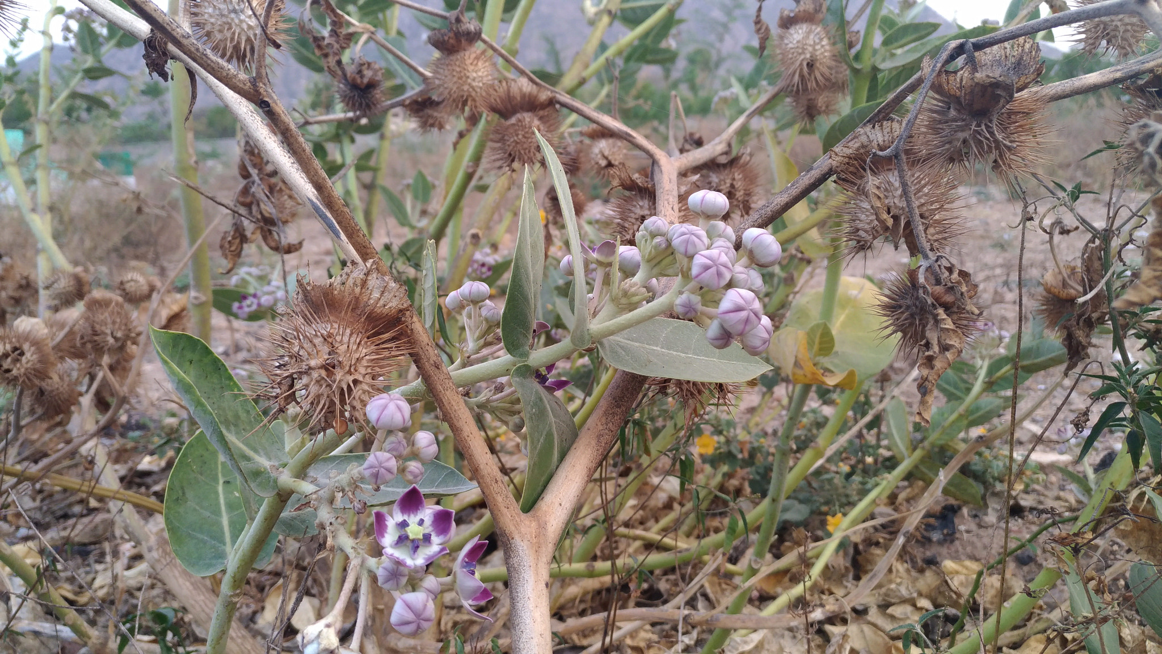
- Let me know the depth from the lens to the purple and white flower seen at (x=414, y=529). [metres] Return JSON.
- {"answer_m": 0.212}
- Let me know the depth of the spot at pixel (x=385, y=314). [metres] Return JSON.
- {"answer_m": 0.211}
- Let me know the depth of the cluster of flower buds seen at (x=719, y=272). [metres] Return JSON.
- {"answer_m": 0.208}
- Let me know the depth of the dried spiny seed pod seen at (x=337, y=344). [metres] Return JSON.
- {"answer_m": 0.216}
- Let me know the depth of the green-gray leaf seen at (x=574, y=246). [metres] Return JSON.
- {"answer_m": 0.209}
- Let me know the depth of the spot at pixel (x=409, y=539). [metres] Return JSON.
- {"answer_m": 0.214}
